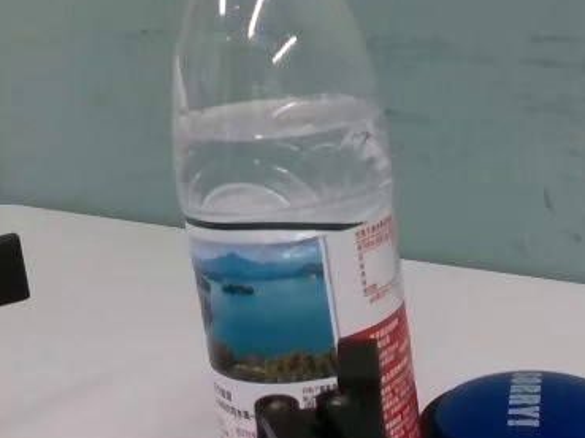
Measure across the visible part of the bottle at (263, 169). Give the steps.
Real span ≈ 6.1 cm
Edge pixels: (178, 182), (388, 151)
Span in pixels = √((388 − 178)² + (182 − 151)²) = 212 px
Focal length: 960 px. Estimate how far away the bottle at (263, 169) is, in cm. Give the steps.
Depth = focal length × real span ÷ span in pixels = 960 × 6.1 ÷ 212 = 27.6 cm
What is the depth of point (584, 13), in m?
0.508
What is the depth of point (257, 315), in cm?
26.5
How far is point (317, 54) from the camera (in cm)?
26.6
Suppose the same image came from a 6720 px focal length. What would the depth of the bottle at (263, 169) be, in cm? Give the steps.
Depth = focal length × real span ÷ span in pixels = 6720 × 6.1 ÷ 212 = 193.4 cm
